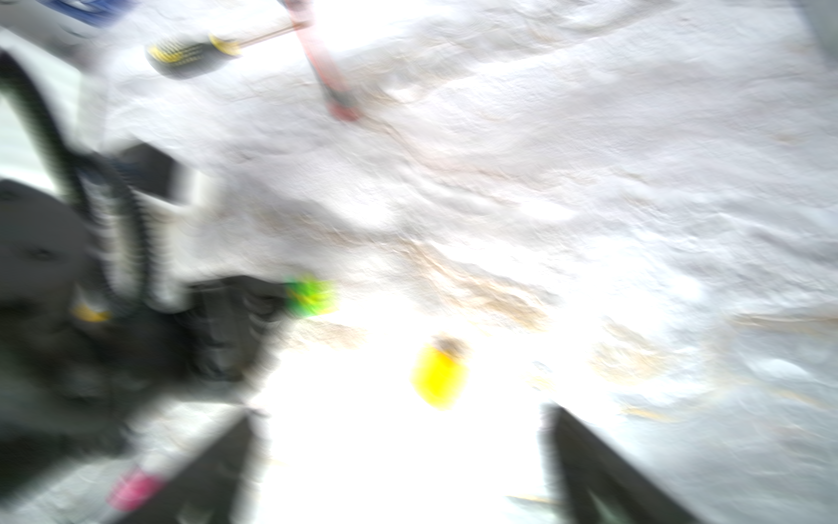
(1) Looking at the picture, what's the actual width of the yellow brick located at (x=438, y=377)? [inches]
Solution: 1.4 in.
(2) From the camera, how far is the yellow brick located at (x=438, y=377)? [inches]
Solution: 9.4 in.
